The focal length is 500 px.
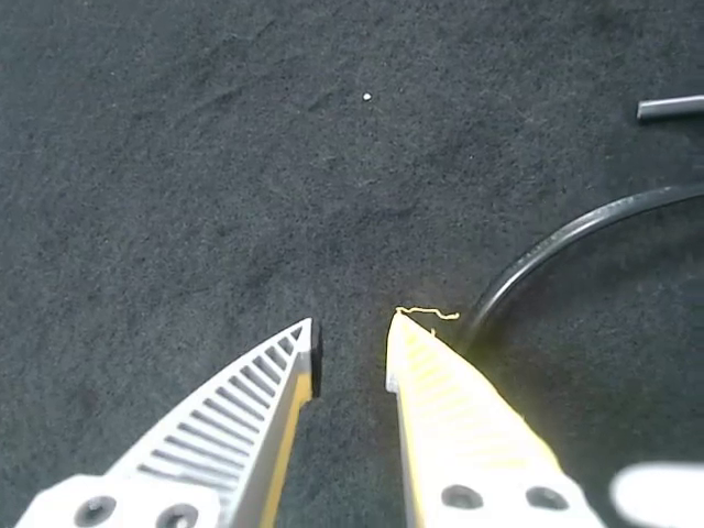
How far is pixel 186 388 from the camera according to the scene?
0.154 m

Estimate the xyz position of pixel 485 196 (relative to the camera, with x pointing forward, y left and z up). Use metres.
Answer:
(0.143, -0.039, 0.020)

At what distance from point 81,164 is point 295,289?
0.305 ft

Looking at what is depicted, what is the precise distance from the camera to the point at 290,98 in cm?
16.3

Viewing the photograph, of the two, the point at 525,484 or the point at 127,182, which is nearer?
the point at 525,484

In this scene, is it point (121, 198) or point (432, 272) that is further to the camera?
point (121, 198)

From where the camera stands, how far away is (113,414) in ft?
0.520

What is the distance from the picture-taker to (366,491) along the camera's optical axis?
13.7 centimetres

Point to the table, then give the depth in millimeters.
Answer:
(219, 132), 166 millimeters

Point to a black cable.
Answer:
(550, 248)

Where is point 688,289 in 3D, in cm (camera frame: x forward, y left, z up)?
(12.6, -8.5, -0.6)

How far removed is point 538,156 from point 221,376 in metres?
0.103

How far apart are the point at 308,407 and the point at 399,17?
0.125 m

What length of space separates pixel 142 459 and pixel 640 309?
12.0cm

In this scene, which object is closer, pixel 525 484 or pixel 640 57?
pixel 525 484

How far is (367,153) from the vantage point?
153mm

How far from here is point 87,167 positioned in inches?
6.93

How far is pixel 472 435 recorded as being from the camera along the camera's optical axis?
88 millimetres

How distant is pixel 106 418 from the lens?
0.159m
